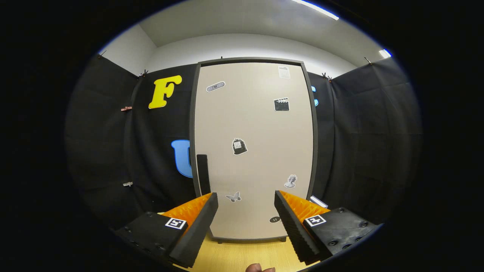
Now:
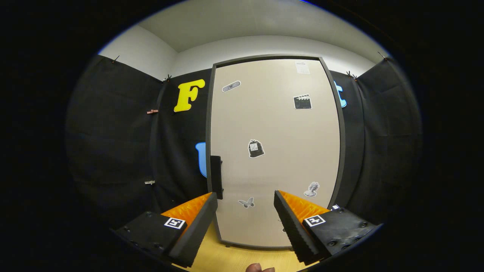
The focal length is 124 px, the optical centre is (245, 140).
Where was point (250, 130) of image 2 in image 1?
[234, 130]
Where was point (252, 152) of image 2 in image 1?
[235, 149]
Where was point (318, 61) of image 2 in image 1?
[299, 66]
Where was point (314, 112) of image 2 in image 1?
[291, 114]
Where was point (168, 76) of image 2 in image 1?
[145, 71]
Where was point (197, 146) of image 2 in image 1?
[173, 143]
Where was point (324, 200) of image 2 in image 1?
[303, 191]
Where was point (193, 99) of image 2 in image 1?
[168, 95]
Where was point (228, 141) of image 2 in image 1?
[212, 140]
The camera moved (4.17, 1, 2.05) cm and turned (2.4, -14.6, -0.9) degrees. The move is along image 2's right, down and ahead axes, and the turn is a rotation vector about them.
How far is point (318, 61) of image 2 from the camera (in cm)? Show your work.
Match in image 1: (299, 66)
Lens distortion: too large to triangulate
Depth by eye ≈ 25.6 cm
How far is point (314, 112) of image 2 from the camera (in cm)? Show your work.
Match in image 1: (291, 114)
Lens distortion: too large to triangulate
Depth by eye ≈ 26.6 cm
